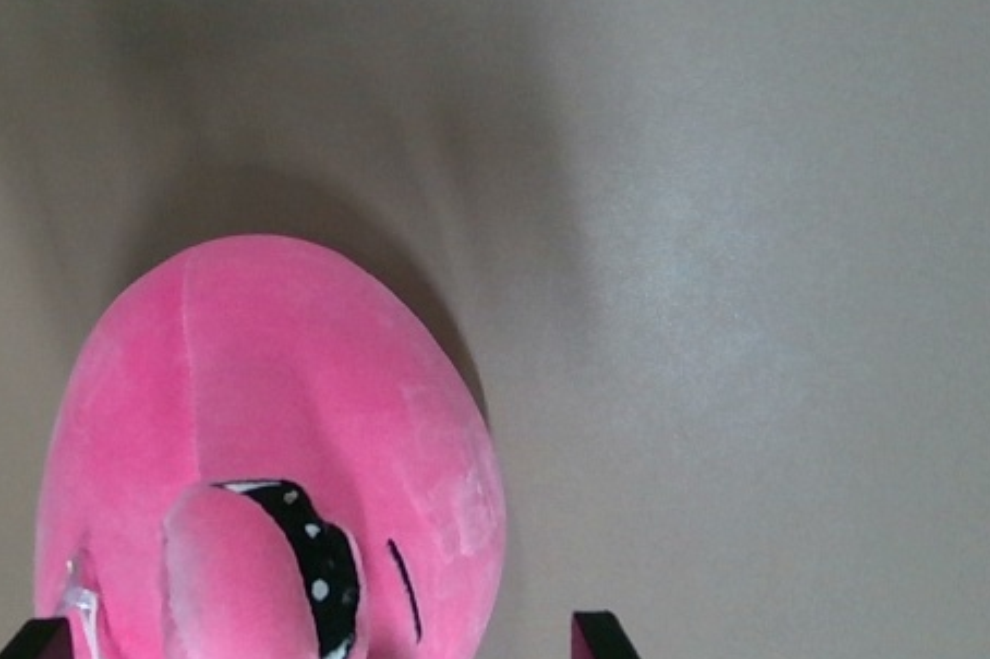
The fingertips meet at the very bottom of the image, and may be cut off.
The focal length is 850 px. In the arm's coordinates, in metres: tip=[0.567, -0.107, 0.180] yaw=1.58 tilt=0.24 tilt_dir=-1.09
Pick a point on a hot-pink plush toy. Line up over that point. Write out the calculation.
Hot-pink plush toy: at (271, 535)
Where the gripper would land: (354, 566)
Offset right in the image: about -0.014 m
Offset up in the image: about 0.012 m
Image right, in the arm's axes = (cos(yaw), sin(yaw)) = (cos(1.58), sin(1.58)) = (-0.009, 1.000)
Image up, in the arm's axes = (-sin(yaw), cos(yaw)) = (-1.000, -0.009)
Move = offset right * image right + offset up * image up = -0.014 * (-0.009, 1.000) + 0.012 * (-1.000, -0.009) = (-0.012, -0.014) m
Goal = tip + move = (0.567, -0.107) + (-0.012, -0.014) = (0.555, -0.121) m
Distance to move = sqrt((-0.012)^2 + (-0.014)^2) = 0.018 m
Lined up before the move (within 0.02 m)? 0.018 < 0.02, so yes
